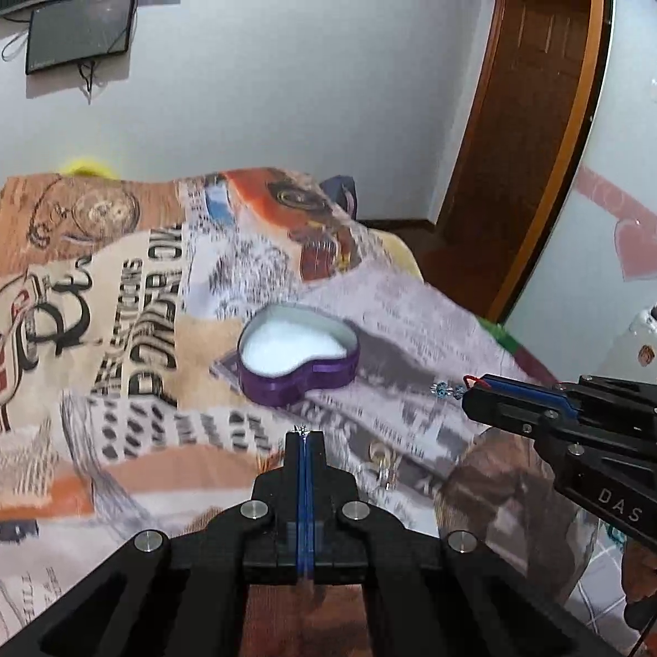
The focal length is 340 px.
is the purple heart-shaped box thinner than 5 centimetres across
nope
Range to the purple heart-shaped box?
about 26.7 centimetres
